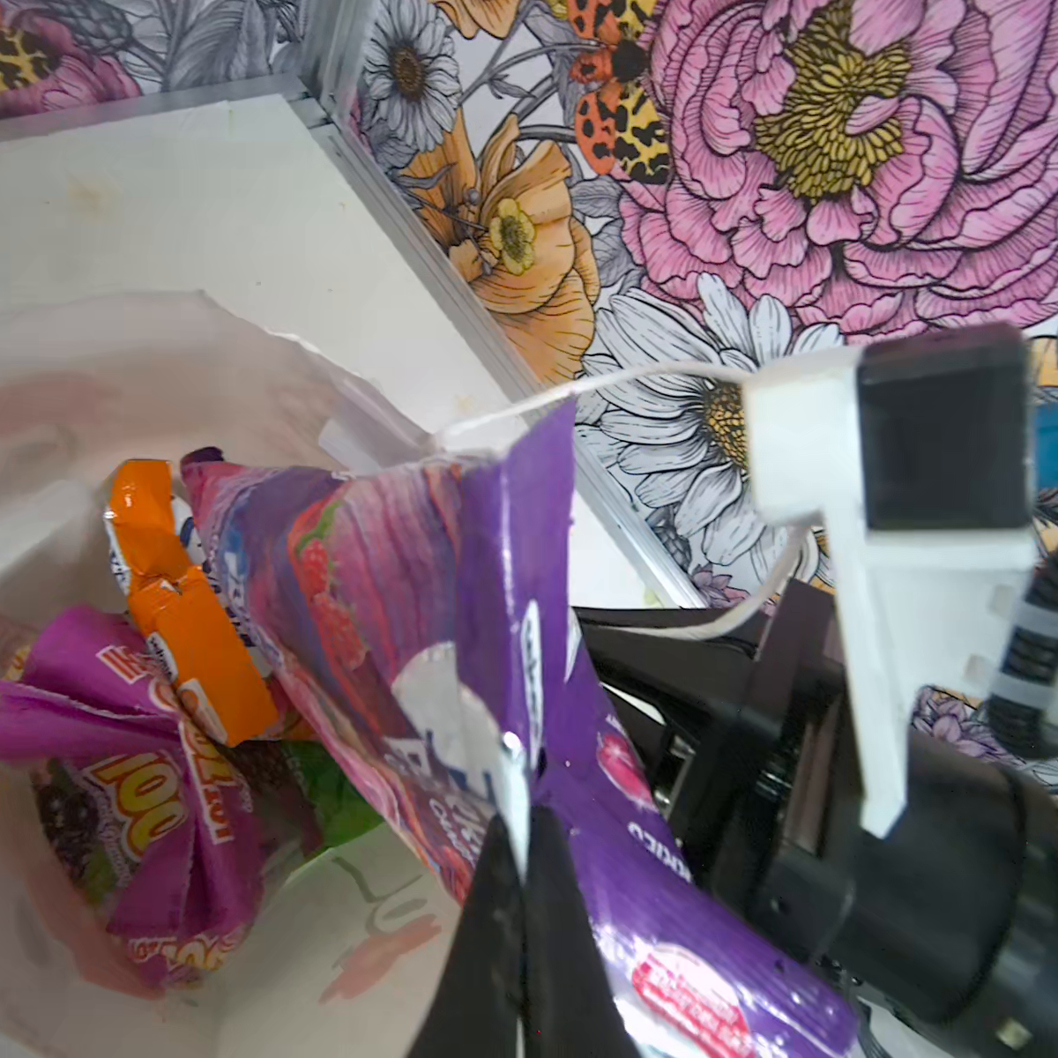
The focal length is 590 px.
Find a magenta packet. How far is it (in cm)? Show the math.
Position in the image: (167, 843)
Edges: (24, 669), (247, 931)
Apparent span = sqrt((247 - 24)**2 + (931 - 669)**2) = 344 px
Physical span ~ 12.2 cm
Depth = focal length * physical span / apparent span = 590 * 12.2 / 344 = 20.9 cm
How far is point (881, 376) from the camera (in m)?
0.106
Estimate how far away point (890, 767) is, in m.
0.132
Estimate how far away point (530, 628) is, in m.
0.087
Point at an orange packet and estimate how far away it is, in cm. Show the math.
Position in the image: (179, 611)
Edges: (115, 473), (250, 738)
Apparent span = sqrt((250 - 115)**2 + (738 - 473)**2) = 297 px
Physical span ~ 12.6 cm
Depth = focal length * physical span / apparent span = 590 * 12.6 / 297 = 25.0 cm
